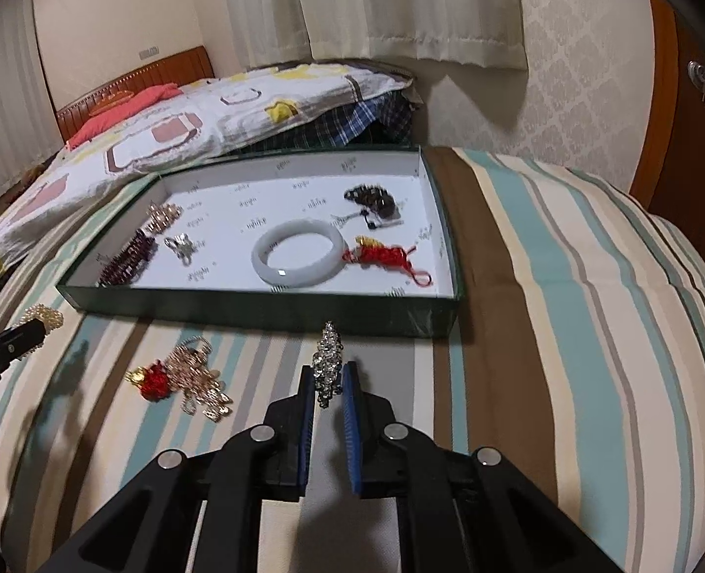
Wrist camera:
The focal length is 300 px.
(1) Identify whichever of the spot at column 234, row 248 and the spot at column 93, row 161 lies farther from the camera.
Solution: It's the spot at column 93, row 161.
(2) How far does the camera sit from the spot at column 317, row 406? A rough figure will do.
Solution: The spot at column 317, row 406 sits about 14 cm away.
(3) Any idea how far the spot at column 317, row 406 is from the spot at column 205, row 138? A rough figure will do.
Solution: That's roughly 69 cm.
(4) I want to know how far the spot at column 393, row 549 is from the camera. A rough figure will do.
Solution: It's about 9 cm away.
(5) Looking at this photo, would you say the spot at column 472, row 210 is nearer to the camera than the spot at column 205, row 138? (Y/N)
Solution: Y.
(6) 40 cm: is the spot at column 214, row 174 farther than that from the camera? (Y/N)
Solution: N.
(7) Let me check the distance from the spot at column 472, row 210 to the spot at column 393, row 549. A rough figure will do.
Solution: Around 26 cm, point to point.
(8) Q: distance between the spot at column 214, row 174 and the spot at column 234, row 248? A rough figure will do.
Solution: Somewhere around 15 cm.
